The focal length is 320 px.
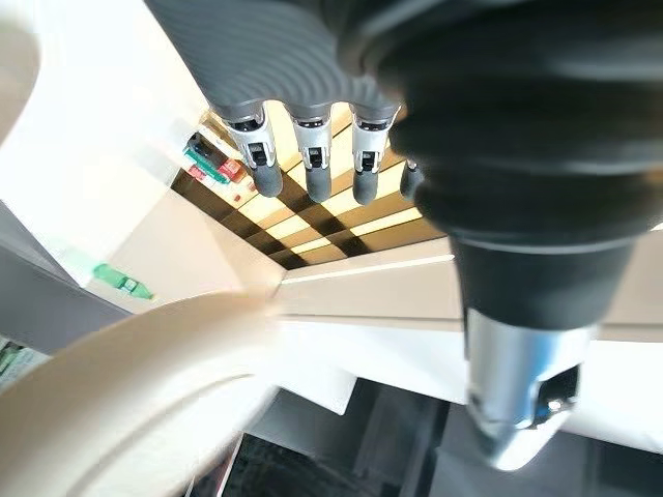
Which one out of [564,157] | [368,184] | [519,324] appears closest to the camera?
[564,157]

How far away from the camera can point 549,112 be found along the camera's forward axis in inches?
1.85

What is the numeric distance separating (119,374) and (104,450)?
0.042 m

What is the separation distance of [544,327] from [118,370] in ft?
0.719

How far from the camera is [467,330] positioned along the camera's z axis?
0.282 ft

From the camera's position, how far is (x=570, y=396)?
8.3cm

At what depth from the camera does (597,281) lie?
0.062 metres

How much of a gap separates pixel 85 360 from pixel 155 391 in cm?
4.3

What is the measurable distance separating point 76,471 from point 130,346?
6.8cm

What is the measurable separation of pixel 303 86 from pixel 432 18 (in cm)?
4.8

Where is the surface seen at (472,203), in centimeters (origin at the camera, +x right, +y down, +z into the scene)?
(2.5, -1.2, 6.0)

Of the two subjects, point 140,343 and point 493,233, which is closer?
point 493,233

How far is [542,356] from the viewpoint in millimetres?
72

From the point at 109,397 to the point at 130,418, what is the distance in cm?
1.9

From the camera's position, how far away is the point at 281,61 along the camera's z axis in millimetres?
79

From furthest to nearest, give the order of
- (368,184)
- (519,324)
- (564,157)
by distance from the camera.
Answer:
(368,184) > (519,324) > (564,157)

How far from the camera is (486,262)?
0.068 metres

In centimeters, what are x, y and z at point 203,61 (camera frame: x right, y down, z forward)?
(-3.4, -5.1, 8.1)

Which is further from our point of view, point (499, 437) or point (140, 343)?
point (140, 343)

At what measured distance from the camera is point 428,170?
65 mm

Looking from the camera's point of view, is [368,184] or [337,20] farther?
[368,184]

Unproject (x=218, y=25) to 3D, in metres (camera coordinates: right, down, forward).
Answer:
(-0.026, -0.053, 0.071)

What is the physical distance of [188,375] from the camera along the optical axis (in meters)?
0.217
